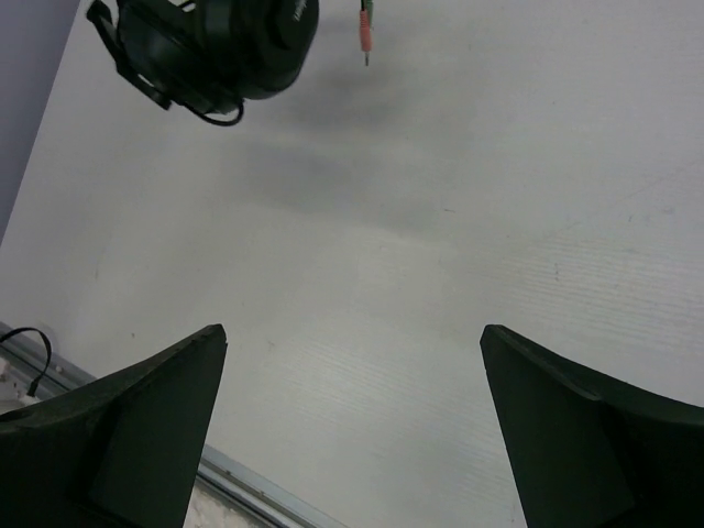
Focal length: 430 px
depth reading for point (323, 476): 0.363 m
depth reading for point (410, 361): 0.347 m
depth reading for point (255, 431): 0.401 m
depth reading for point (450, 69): 0.380 m
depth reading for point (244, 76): 0.260 m
